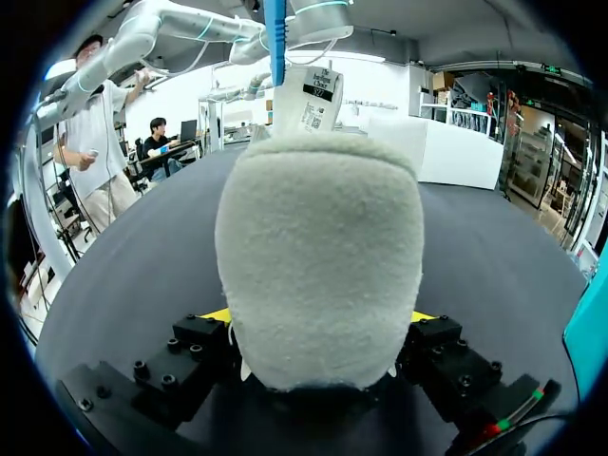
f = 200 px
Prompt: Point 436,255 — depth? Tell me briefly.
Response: Depth: 0.19 metres.

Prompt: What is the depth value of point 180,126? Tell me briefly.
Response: Point 180,126 sits about 1.48 metres away.

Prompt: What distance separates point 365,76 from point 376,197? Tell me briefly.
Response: About 4.82 metres.

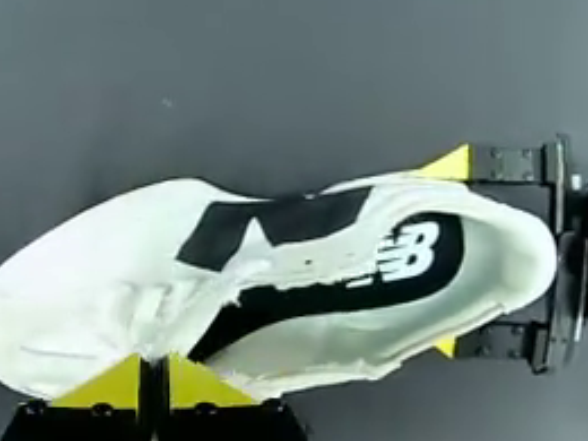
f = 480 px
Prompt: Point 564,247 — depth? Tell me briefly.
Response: Depth: 0.25 metres.

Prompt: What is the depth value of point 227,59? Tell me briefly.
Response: Point 227,59 sits about 0.27 metres away.

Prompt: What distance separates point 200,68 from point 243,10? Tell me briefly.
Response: About 0.05 metres.

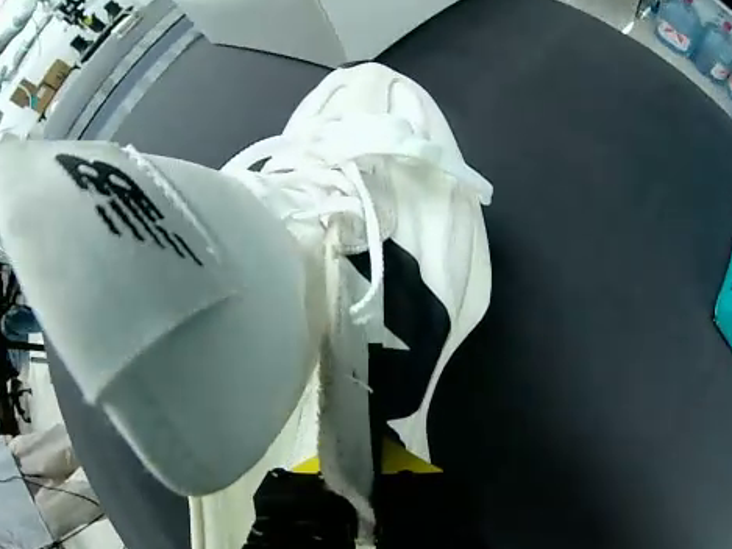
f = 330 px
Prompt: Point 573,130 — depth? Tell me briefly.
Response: Depth: 0.22 metres.

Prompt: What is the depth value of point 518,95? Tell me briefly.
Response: Point 518,95 sits about 0.25 metres away.

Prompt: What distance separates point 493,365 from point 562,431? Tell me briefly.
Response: About 0.07 metres.

